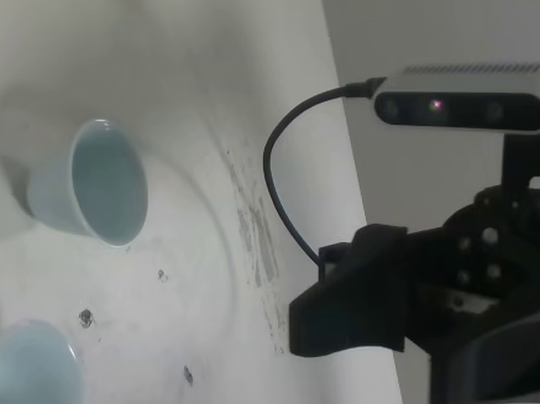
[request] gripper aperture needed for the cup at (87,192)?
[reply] The width of the cup at (87,192) is 5cm.
